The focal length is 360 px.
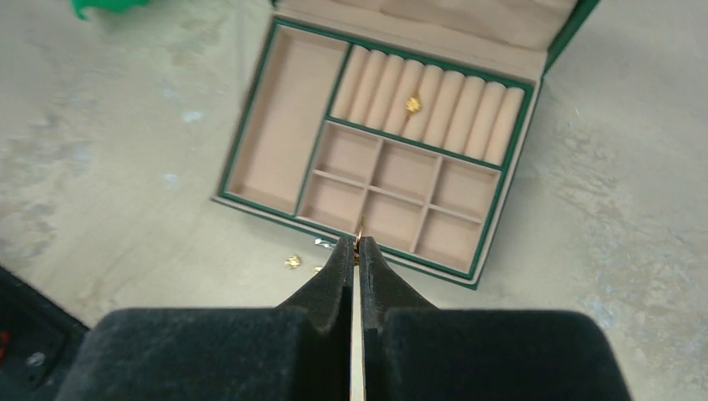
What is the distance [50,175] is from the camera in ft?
1.280

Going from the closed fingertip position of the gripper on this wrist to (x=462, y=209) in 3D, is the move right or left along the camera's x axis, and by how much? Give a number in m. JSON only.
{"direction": "right", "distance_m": 0.083}

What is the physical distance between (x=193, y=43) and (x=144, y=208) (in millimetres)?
178

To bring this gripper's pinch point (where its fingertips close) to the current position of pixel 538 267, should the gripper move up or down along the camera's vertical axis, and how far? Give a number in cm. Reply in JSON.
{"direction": "down", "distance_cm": 4.0}

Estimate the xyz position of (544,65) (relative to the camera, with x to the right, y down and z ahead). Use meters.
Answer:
(0.139, -0.106, 0.272)

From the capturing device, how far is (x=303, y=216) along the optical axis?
0.297 m

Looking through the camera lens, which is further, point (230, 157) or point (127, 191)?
point (127, 191)

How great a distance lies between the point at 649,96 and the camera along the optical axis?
31.8 centimetres

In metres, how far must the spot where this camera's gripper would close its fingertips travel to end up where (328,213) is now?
0.156

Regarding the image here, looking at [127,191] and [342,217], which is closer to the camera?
[342,217]

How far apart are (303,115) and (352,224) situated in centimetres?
10.3

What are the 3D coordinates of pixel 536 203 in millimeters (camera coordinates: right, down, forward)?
(159, -3, 327)

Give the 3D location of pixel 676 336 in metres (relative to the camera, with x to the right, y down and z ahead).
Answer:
(0.274, 0.112, 0.310)

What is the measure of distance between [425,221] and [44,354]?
1.367 ft

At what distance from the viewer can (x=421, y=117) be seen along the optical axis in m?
0.286

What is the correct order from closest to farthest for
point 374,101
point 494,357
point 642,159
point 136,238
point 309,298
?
point 494,357
point 309,298
point 374,101
point 642,159
point 136,238

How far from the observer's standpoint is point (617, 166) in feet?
1.048

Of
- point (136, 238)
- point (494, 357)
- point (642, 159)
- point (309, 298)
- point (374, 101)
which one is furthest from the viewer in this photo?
point (136, 238)

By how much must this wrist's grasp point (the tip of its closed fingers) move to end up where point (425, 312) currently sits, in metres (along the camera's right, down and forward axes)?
(0.008, -0.005, -0.115)

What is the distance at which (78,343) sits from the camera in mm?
377

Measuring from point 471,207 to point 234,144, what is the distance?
20.0 centimetres

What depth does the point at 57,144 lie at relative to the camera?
39.0 cm

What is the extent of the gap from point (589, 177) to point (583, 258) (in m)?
0.073

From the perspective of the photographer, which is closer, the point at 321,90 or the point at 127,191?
the point at 321,90

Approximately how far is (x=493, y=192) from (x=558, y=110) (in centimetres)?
12.0

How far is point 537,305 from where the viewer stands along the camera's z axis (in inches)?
12.80

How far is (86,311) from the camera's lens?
381 millimetres
